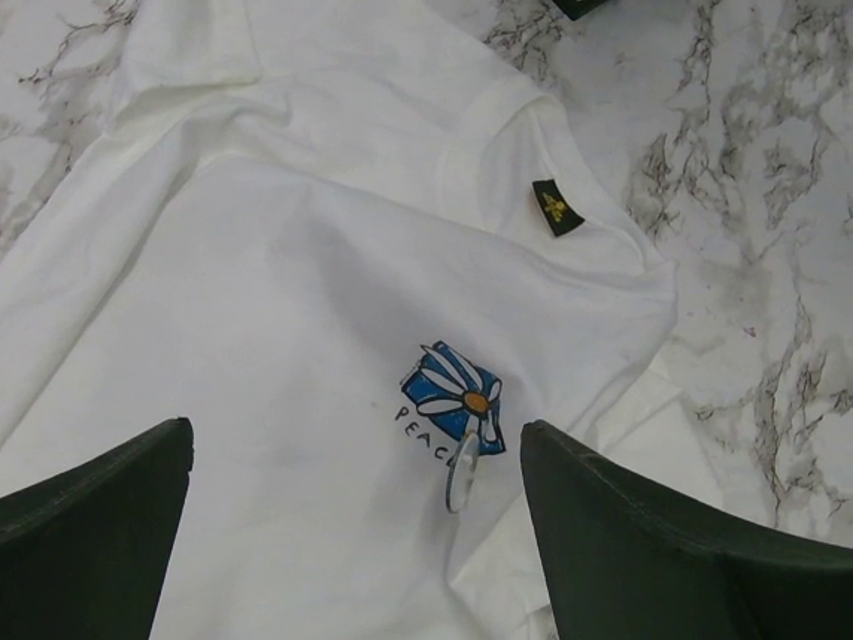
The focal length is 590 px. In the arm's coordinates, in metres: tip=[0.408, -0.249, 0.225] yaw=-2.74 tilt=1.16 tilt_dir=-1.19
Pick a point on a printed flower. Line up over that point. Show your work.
Printed flower: pixel (457, 394)
Going straight down, the gripper lands at: (348, 489)
Error right in the picture ≈ 0.060 m
Error up in the picture ≈ 0.050 m
Picture right, in the arm's axes = (cos(yaw), sin(yaw)) = (cos(-2.74), sin(-2.74)) = (-0.920, -0.391)
Picture up, in the arm's axes = (-sin(yaw), cos(yaw)) = (0.391, -0.920)
Move = error right × picture right + error up × picture up = 0.060 × (-0.920, -0.391) + 0.050 × (0.391, -0.920) = (-0.036, -0.069) m
Target = tip + move = (0.408, -0.249) + (-0.036, -0.069) = (0.372, -0.318) m
Distance to move = √((-0.036)² + (-0.069)²) = 0.078 m
Lined up to begin with (within 0.02 m)? 0.078 ≥ 0.02, so no
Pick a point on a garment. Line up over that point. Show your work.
Garment: pixel (301, 255)
Going straight down, the gripper lands at: (348, 489)
Error right in the picture ≈ -0.031 m
Error up in the picture ≈ 0.139 m
Picture right, in the arm's axes = (cos(yaw), sin(yaw)) = (cos(-2.74), sin(-2.74)) = (-0.920, -0.391)
Picture up, in the arm's axes = (-sin(yaw), cos(yaw)) = (0.391, -0.920)
Move = error right × picture right + error up × picture up = -0.031 × (-0.920, -0.391) + 0.139 × (0.391, -0.920) = (0.083, -0.116) m
Target = tip + move = (0.408, -0.249) + (0.083, -0.116) = (0.491, -0.365) m
Distance to move = √(0.083² + (-0.116)²) = 0.143 m
Lined up to begin with (within 0.02 m)? 0.143 ≥ 0.02, so no
